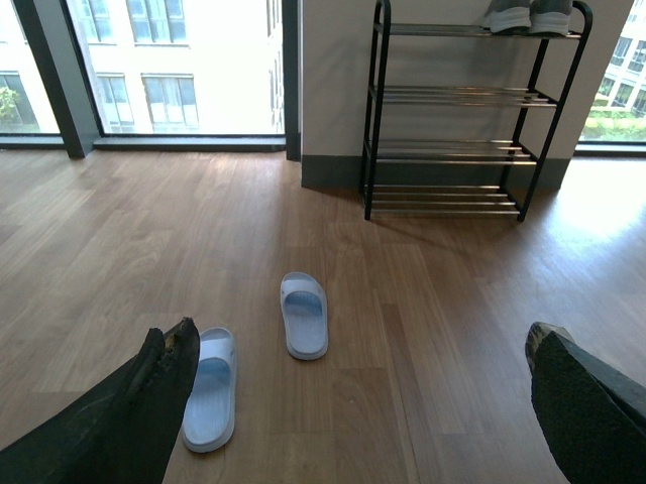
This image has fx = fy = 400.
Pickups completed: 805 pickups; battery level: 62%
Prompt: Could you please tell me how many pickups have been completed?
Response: 805 pickups

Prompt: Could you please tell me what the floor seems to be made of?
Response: Wood or wood-look planks

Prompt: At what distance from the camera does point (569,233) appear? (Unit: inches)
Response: 42.9 inches.

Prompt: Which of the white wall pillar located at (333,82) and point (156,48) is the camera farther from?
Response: Point (156,48).

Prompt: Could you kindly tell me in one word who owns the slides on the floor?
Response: Unknown

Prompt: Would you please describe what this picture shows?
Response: A pair of light-coloured slides lies on a wood-look floor in a bright room, with a dark metal rack holding a pair of shoes by the wall, large windows behind, and dark gripper fingers at the sides.

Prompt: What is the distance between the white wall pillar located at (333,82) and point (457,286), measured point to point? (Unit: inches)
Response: 26.4 inches.

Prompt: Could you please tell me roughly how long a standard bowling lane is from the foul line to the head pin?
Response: It is about 18.3 metres, or 60 feet, long.

